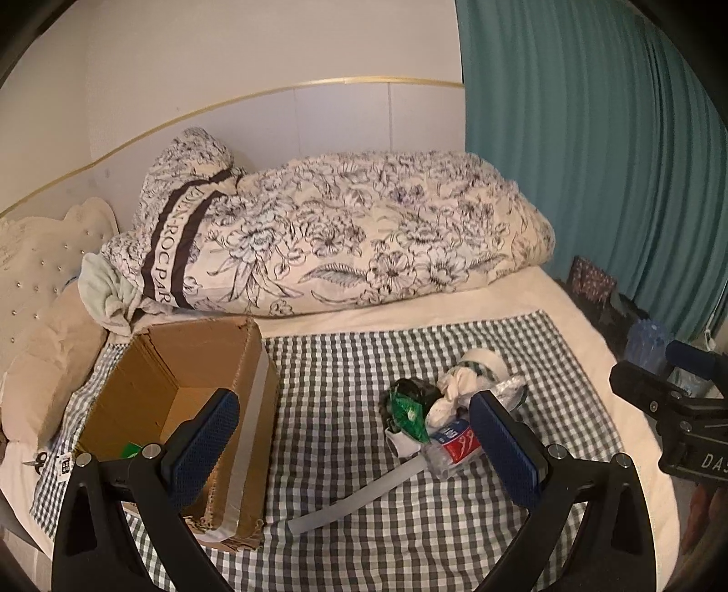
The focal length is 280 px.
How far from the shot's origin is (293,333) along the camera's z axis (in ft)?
1.826

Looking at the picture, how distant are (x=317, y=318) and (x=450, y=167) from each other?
0.569 m

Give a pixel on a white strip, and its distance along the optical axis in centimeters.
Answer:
[364,494], 29.4 centimeters

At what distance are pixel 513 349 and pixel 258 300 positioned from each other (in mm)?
500

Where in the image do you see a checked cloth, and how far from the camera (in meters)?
(364,538), 0.249 meters

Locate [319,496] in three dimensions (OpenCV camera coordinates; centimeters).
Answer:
(-4.2, 23.1, 29.7)

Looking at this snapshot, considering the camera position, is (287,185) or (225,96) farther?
(225,96)

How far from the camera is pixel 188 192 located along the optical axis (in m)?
0.565

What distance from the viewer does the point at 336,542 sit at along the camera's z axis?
246mm

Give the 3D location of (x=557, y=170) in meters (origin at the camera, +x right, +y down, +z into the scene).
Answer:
(1.067, -0.745, 1.036)

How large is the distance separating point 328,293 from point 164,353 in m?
0.333

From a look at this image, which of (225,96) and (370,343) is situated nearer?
(370,343)

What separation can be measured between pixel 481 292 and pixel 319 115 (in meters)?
0.959

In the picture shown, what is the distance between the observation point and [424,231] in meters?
0.594

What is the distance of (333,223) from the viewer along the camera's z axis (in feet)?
1.886

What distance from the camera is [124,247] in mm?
533

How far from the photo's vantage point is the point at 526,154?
102.0 centimetres

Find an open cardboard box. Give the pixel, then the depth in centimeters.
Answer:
[182,401], 41.5 centimeters

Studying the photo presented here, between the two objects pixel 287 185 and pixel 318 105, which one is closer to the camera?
pixel 287 185

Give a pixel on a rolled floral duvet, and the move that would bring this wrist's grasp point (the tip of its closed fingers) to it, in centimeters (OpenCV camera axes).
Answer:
[341, 242], offset (-2.3, -17.8, 43.0)

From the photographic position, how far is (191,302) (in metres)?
0.541
